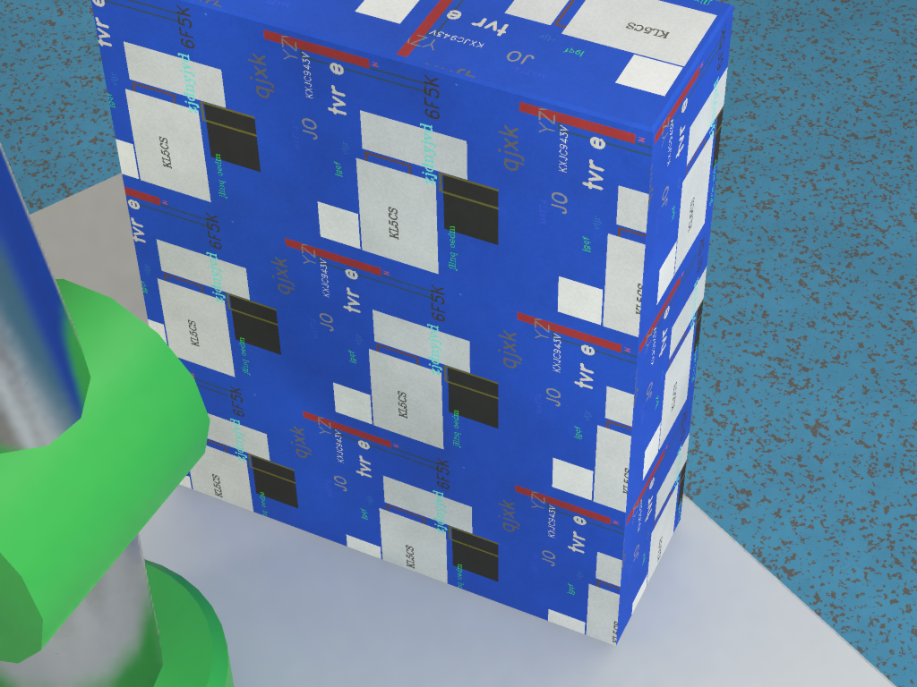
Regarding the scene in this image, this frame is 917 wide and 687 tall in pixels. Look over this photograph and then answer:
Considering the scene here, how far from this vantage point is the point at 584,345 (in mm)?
516

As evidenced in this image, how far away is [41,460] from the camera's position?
463mm

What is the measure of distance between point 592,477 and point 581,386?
0.035 meters

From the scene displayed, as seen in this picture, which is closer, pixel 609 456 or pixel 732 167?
pixel 609 456

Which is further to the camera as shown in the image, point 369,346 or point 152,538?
point 152,538

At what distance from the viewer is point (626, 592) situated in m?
0.590

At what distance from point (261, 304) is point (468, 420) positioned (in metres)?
0.069

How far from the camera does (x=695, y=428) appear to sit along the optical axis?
152.6cm

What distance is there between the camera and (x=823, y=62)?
1.856 m

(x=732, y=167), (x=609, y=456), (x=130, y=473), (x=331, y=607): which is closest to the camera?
(x=130, y=473)

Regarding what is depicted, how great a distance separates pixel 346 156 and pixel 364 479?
12.9 centimetres

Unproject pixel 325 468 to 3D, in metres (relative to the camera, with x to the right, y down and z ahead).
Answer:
(-0.041, 0.039, 0.605)

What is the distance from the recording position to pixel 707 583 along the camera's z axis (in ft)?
2.025

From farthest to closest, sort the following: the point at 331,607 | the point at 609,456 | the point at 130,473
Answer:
the point at 331,607
the point at 609,456
the point at 130,473

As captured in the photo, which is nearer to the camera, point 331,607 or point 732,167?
point 331,607

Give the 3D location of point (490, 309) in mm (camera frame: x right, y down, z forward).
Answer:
(9, -9, 522)

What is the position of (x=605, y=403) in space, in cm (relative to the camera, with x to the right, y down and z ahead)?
(4.0, 1.6, 52.7)

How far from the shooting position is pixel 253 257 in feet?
1.811

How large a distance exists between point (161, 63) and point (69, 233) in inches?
9.29

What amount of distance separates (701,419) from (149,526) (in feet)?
3.094

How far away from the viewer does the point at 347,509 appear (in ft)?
2.017

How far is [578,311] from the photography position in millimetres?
508
